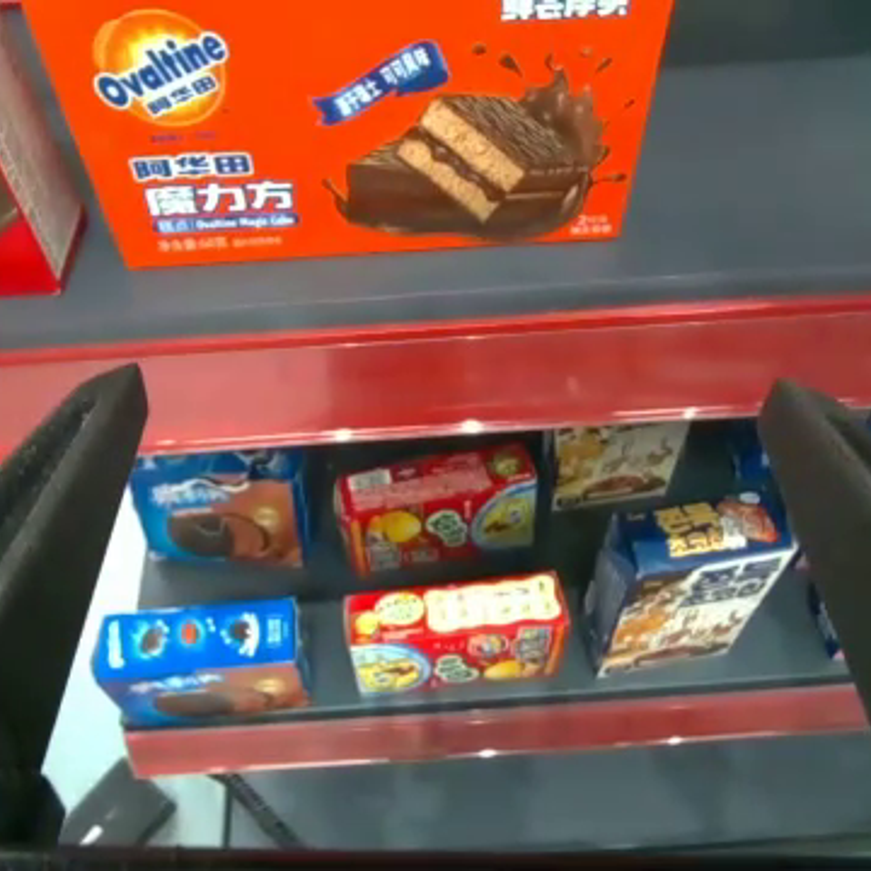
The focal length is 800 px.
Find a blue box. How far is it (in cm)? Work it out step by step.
Location: (199, 664)
Edges: (95, 674), (300, 655)
Apparent size = √((300 - 95)² + (674 - 655)²) = 206 px
Real size ≈ 14.0 cm
Distance from the camera = focal length × real size / apparent size = 800 × 14.0 / 206 = 54.4 cm
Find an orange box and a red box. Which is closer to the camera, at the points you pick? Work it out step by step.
Orange box: pixel (306, 129), depth ≈ 24.8 cm
Red box: pixel (463, 632), depth ≈ 55.1 cm
Comparison: 24.8 < 55.1
Closer: orange box
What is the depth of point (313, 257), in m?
0.29
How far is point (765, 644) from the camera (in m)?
0.58
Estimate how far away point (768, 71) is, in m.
0.34
